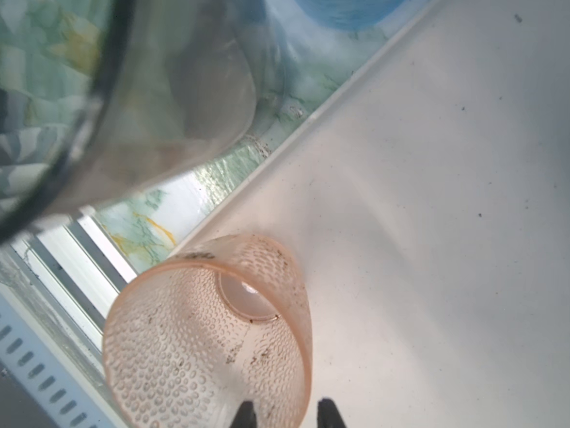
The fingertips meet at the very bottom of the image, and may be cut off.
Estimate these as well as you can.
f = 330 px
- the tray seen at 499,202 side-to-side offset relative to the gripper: right 106 millimeters
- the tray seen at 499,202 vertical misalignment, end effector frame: up 30 millimeters
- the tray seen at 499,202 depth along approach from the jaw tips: 86 millimeters
